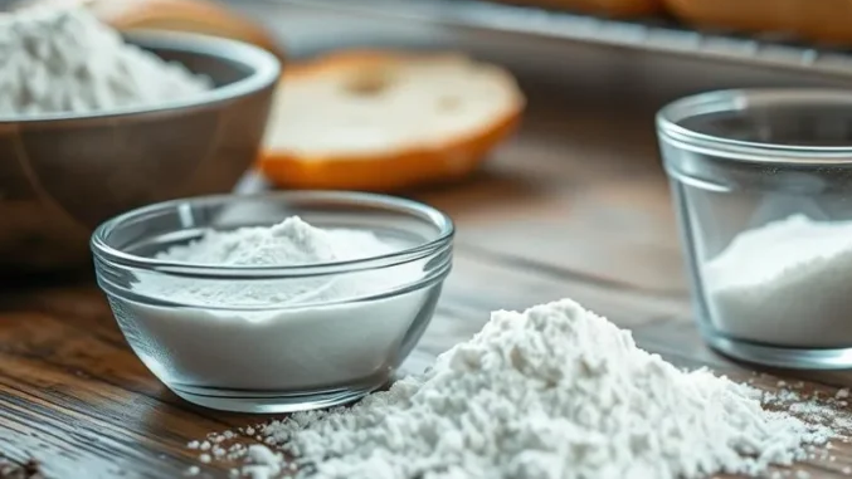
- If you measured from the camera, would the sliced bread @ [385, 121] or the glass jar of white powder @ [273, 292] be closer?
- The glass jar of white powder.
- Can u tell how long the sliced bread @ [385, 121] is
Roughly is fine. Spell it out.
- Eighty-seven millimetres.
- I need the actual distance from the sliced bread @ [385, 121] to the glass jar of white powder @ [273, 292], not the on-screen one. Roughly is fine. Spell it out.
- Two hundred fifteen millimetres.
